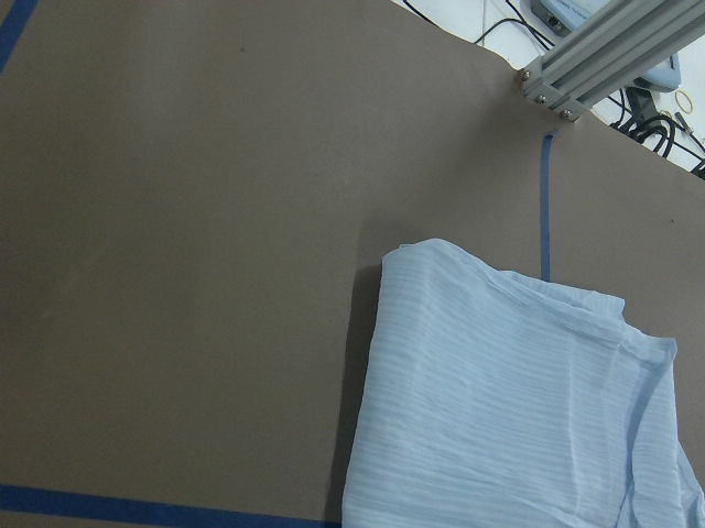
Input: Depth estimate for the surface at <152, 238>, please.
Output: 28.1 centimeters
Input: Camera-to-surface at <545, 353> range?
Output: 39.4 centimeters
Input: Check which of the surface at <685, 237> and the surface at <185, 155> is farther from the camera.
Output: The surface at <685, 237>
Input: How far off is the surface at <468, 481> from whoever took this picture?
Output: 32.8 centimeters
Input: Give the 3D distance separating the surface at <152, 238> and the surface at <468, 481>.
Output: 24.4 centimeters
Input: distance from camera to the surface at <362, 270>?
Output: 34.0 centimeters
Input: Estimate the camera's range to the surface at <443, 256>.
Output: 34.6 centimeters
